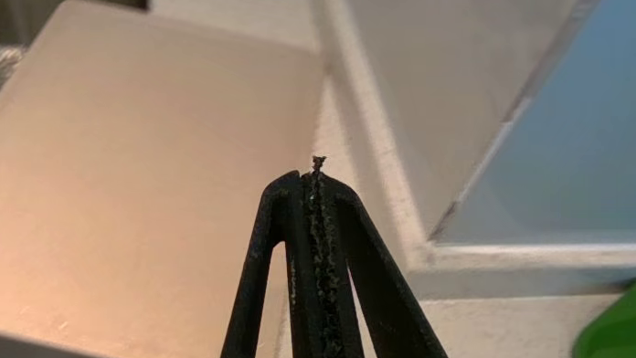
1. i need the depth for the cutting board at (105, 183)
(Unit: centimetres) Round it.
About 40 cm
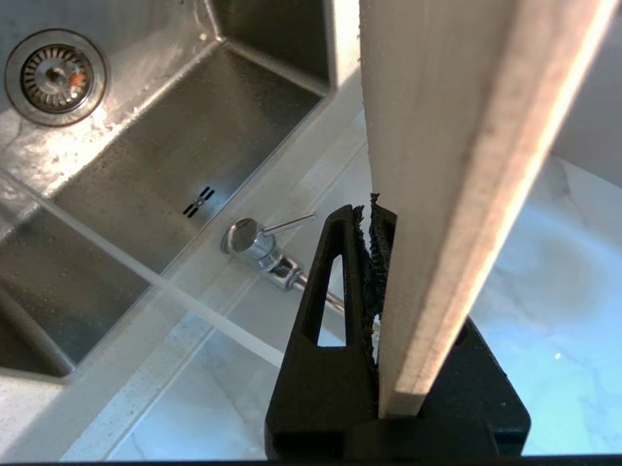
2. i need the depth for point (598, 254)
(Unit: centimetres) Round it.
About 59 cm
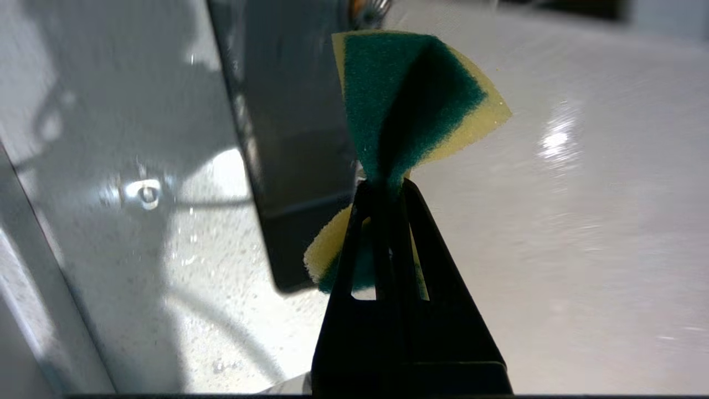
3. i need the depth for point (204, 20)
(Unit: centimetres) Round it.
About 29 cm
